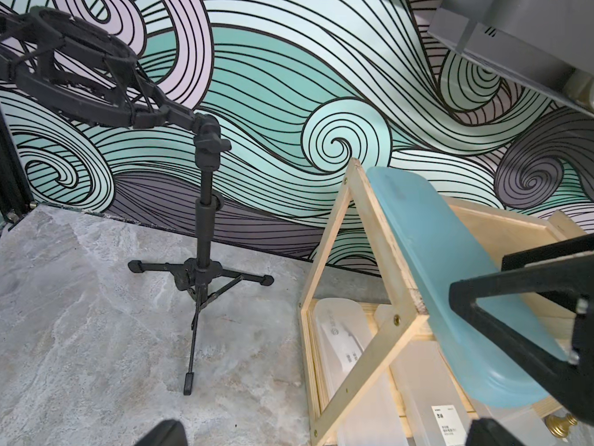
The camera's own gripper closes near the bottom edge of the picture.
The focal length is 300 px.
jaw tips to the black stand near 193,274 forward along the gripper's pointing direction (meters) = 0.235
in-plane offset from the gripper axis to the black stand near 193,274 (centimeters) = 15.2 to the left / 7.3 down
